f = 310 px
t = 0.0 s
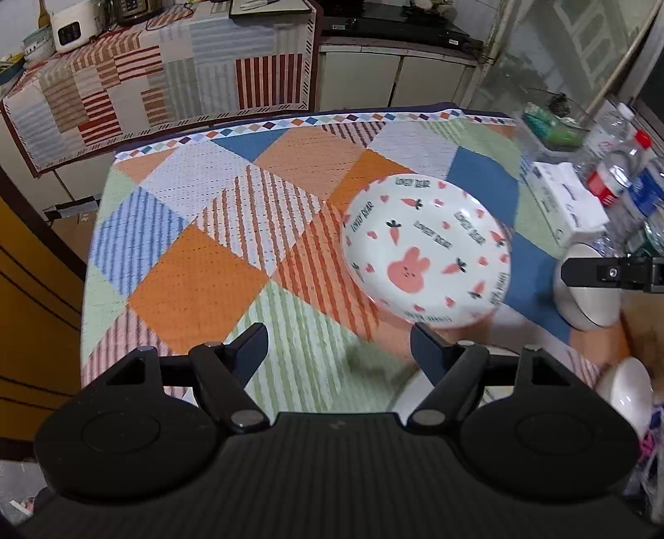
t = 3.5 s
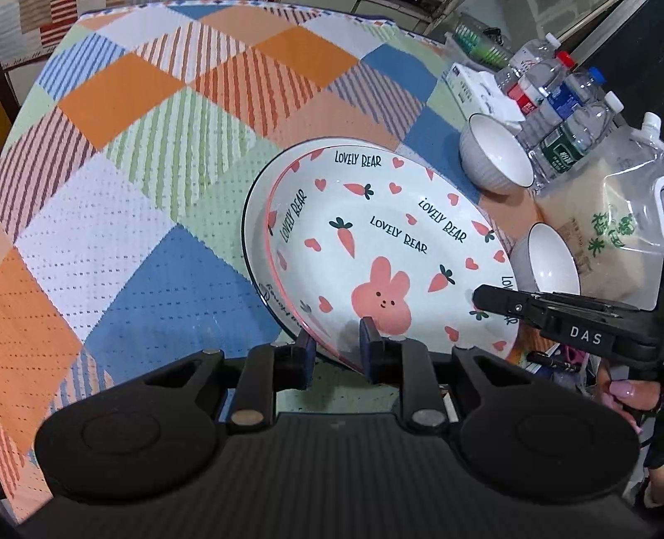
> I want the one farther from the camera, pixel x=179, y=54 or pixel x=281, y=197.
pixel x=179, y=54
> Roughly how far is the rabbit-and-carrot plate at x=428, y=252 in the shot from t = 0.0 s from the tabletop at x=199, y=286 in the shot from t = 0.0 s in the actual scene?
252 millimetres
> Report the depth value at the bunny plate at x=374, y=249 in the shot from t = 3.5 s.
202 millimetres
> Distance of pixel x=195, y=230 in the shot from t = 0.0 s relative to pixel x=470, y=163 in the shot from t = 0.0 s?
409 millimetres
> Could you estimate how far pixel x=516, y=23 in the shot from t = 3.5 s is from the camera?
1422 millimetres
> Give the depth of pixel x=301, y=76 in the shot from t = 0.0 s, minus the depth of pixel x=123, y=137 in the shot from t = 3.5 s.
801 millimetres
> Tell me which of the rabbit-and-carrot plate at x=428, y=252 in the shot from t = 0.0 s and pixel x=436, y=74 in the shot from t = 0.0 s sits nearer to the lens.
the rabbit-and-carrot plate at x=428, y=252 in the shot from t = 0.0 s
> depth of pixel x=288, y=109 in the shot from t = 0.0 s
1150 millimetres
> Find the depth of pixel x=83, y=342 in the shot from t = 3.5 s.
162 millimetres
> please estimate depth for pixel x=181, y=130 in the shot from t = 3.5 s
254 millimetres
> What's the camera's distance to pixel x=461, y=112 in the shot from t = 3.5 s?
443 millimetres
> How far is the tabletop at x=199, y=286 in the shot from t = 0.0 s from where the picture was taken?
303 millimetres
